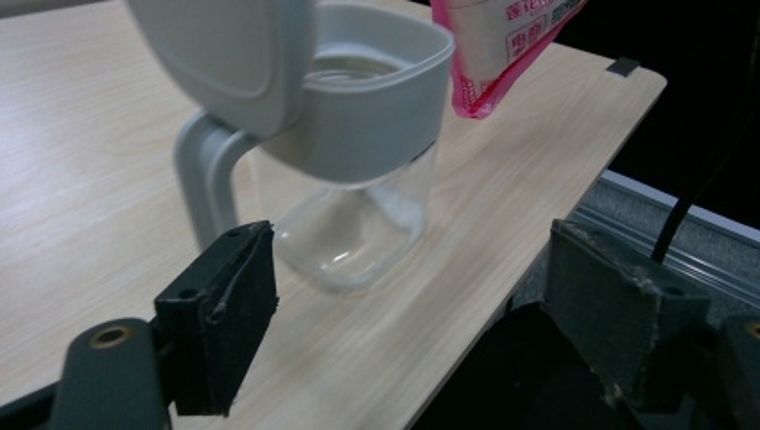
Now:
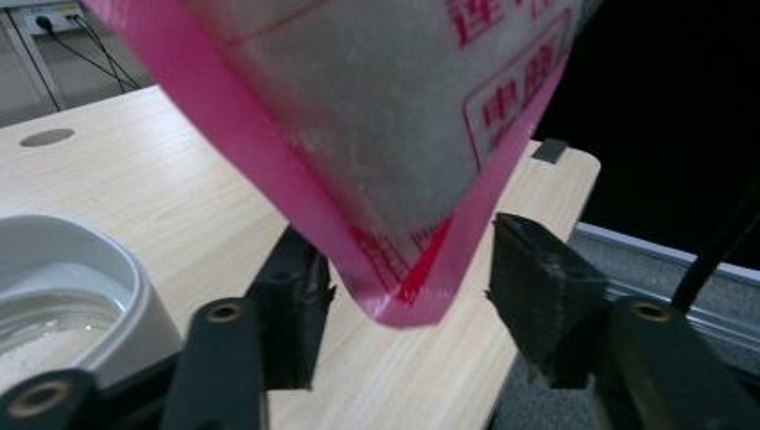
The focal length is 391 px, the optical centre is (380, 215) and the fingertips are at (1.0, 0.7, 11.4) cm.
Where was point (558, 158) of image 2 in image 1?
[629, 73]
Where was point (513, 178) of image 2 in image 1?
[588, 83]
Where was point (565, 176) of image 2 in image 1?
[633, 88]
